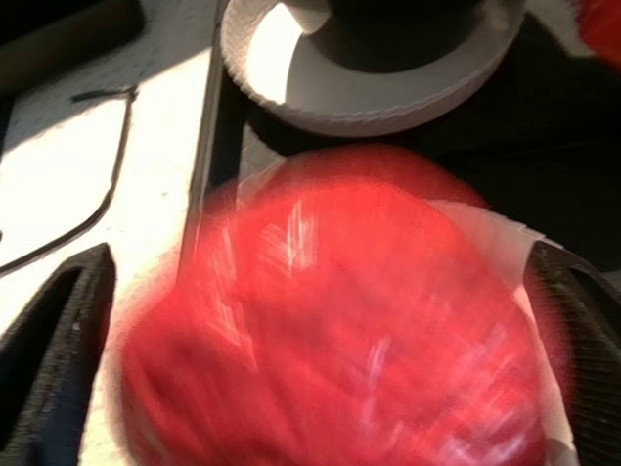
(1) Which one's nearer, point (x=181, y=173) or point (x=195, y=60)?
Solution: Point (x=181, y=173) is the nearer one.
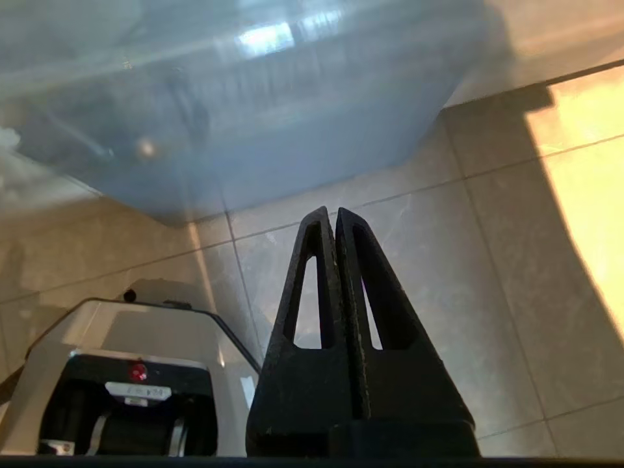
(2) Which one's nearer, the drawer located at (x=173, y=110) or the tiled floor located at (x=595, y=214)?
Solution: The drawer is the nearer one.
